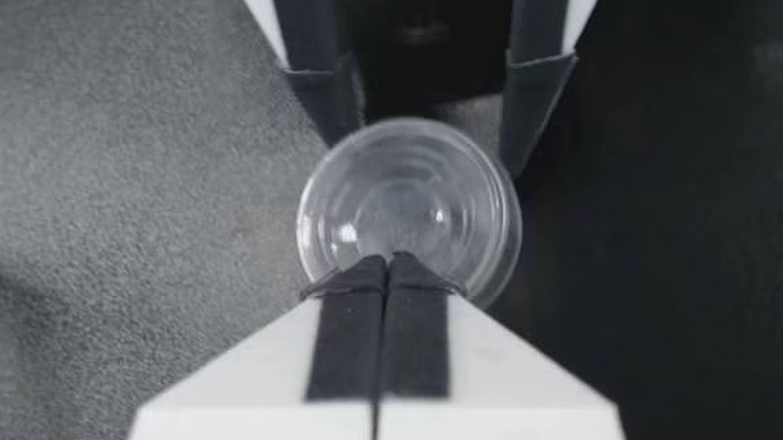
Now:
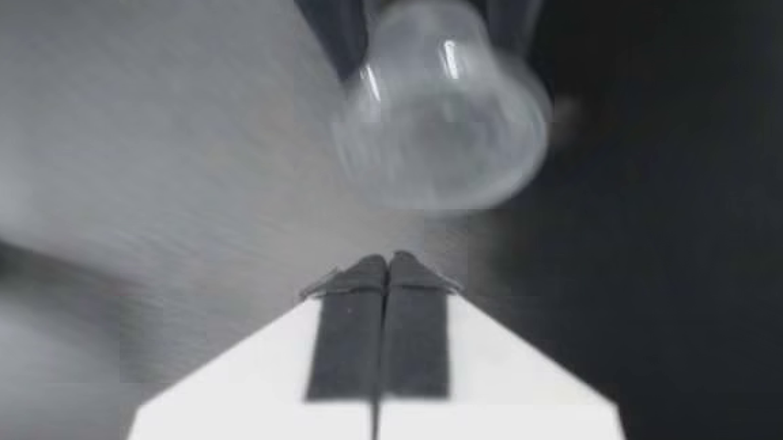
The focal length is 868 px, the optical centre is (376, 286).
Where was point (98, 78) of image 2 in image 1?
[27, 59]
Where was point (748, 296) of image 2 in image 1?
[750, 364]
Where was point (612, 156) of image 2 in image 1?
[605, 194]
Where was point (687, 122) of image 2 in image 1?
[691, 161]
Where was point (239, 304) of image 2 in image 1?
[172, 331]
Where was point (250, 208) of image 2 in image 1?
[191, 221]
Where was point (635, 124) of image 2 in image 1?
[633, 158]
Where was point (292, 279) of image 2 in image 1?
[234, 306]
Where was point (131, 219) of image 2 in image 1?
[54, 224]
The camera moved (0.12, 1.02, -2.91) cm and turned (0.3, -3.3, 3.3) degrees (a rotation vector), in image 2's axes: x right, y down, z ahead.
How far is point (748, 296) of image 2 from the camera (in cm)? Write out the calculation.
In image 1: (750, 364)
Lens distortion: small
Without the rotation = (750, 364) rotated by (-0.3, 3.3, -3.3) degrees = (815, 347)
Shift in x = 815 - 748 = 67 px
Pixels from centre = 815 - 376 = 439 px
Depth = (focal length * move right - pixels from centre * move ahead) / shift = (868 * 0.12 - 439 * (-2.91)) / 67 = (104.16 - (-1277.49)) / 67 = 1381.65 / 67 = 20.6 cm
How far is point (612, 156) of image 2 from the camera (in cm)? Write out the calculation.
In image 1: (605, 194)
Lens distortion: small
Without the rotation = (605, 194) rotated by (-0.3, 3.3, -3.3) degrees = (653, 182)
Shift in x = 653 - 612 = 41 px
Pixels from centre = 653 - 376 = 277 px
Depth = (focal length * move right - pixels from centre * move ahead) / shift = (868 * 0.12 - 277 * (-2.91)) / 41 = (104.16 - (-806.07)) / 41 = 910.23 / 41 = 22.2 cm
